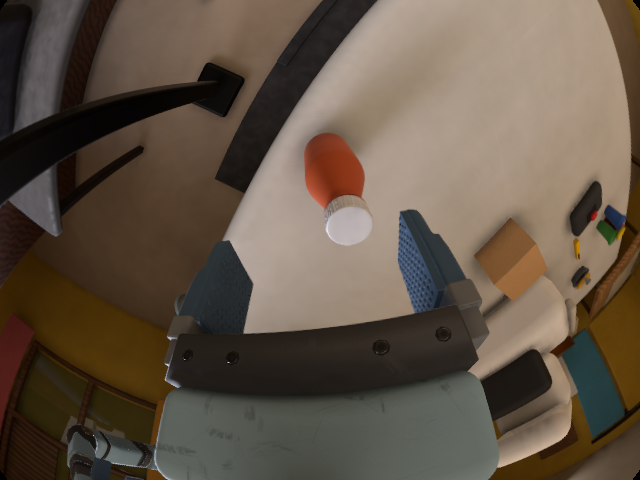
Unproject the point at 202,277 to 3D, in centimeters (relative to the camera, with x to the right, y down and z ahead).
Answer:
(-5.6, 1.8, 10.2)

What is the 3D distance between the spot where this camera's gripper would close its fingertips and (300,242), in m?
0.257

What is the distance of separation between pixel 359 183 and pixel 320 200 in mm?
37

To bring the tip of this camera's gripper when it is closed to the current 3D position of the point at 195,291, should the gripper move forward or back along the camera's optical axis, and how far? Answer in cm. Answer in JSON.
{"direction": "back", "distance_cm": 3.6}

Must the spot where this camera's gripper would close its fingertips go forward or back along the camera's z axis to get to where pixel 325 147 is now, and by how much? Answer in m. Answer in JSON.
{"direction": "forward", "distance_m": 0.093}

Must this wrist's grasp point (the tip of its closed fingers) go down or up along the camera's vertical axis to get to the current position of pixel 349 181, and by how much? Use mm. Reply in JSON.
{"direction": "up", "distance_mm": 54}

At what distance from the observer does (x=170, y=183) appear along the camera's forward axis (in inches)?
41.32

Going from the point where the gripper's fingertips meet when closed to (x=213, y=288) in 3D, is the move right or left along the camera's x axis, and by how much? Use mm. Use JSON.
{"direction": "left", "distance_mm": 47}

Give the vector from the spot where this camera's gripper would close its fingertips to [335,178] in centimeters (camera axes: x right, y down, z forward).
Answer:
(1.4, -5.7, 5.8)

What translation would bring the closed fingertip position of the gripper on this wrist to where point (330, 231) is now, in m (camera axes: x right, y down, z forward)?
(0.009, -0.013, 0.035)

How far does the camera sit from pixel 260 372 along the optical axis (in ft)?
0.188

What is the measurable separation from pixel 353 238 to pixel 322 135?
6.24 inches

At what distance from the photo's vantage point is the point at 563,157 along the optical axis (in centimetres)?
29.5

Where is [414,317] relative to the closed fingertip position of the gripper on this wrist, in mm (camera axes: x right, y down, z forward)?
(28, 15, -70)

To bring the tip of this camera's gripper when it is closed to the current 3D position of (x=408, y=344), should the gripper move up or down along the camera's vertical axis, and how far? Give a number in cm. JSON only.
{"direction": "down", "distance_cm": 2.1}

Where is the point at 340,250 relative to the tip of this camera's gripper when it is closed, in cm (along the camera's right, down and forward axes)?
(3.6, 1.1, 27.2)

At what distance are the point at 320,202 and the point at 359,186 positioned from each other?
3.6 cm

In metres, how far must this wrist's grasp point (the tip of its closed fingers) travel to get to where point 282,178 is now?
0.212

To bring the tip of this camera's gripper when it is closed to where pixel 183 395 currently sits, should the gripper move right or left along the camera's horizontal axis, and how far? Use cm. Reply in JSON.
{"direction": "left", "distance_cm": 4.0}

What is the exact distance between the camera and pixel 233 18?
61.9 cm
